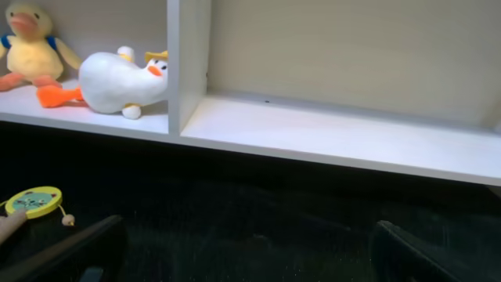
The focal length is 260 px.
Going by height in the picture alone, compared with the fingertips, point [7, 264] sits lower.
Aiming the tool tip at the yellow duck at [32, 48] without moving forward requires 12.5 inches to the left and 0.9 inches up.
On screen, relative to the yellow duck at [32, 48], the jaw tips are lower.
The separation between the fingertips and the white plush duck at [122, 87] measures 10.9 inches.
